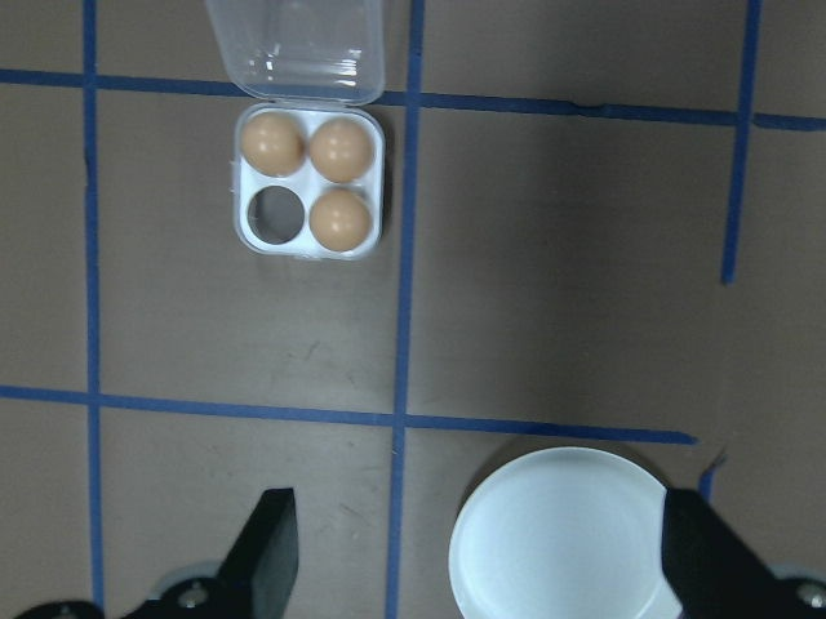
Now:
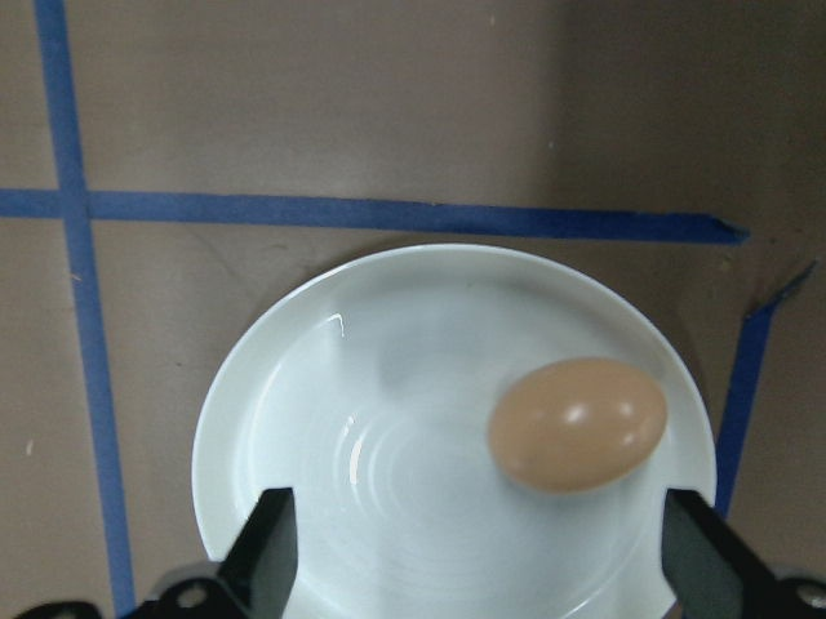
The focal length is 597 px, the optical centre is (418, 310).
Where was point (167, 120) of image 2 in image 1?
[442, 385]
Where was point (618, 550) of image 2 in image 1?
[645, 592]
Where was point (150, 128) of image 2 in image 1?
[434, 388]
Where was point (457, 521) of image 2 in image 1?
[565, 576]
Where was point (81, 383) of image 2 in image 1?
[382, 503]
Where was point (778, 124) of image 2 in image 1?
[709, 394]
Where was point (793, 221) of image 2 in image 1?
[718, 434]
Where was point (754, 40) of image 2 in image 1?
[696, 361]
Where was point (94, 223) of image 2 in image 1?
[401, 428]
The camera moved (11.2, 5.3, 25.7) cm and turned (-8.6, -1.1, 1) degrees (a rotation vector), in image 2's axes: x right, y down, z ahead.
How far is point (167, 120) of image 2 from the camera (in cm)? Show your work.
Same point in image 1: (442, 385)
Lens distortion: small
Without the rotation = (442, 385) rotated by (8.6, 1.1, -1) degrees = (454, 295)
Disparity in x = 454 - 167 = 287 px
Pixels from centre = 454 - 418 = 36 px
Depth = (focal length * move right - pixels from centre * move ahead) / disparity = (597 * 11.2 - 36 * 25.7) / 287 = (6686.4 - 925.2) / 287 = 5761.2 / 287 = 20.1 cm
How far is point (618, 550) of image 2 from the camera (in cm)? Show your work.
Same point in image 1: (645, 592)
Lens distortion: small
Without the rotation = (645, 592) rotated by (8.6, 1.1, -1) degrees = (649, 487)
Disparity in y = 487 - 550 = -63 px
Pixels from centre = 487 - 310 = 177 px
Depth = (focal length * move down - pixels from centre * move ahead) / disparity = (597 * 5.3 - 177 * 25.7) / (-63) = (3164.1 - 4548.9) / (-63) = -1384.8 / (-63) = 22.0 cm
